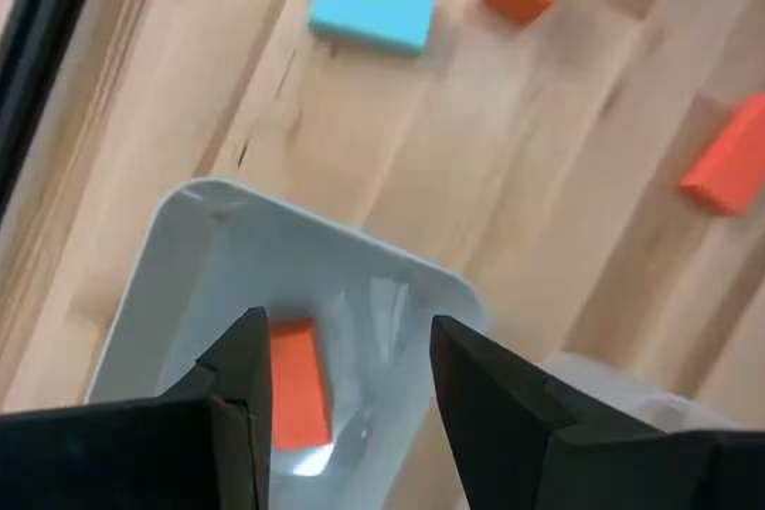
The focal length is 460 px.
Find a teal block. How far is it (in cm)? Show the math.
Position in the image: (387, 23)
Edges: (310, 26), (429, 26)
Size in pixels = 429 - 310 = 119 px
Actual size: about 6.0 cm
Distance = focal length * actual size / size in pixels = 460 * 6.0 / 119 = 23.2 cm
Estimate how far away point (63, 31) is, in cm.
23.7
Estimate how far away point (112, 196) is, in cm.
25.1
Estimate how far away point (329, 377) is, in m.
0.263
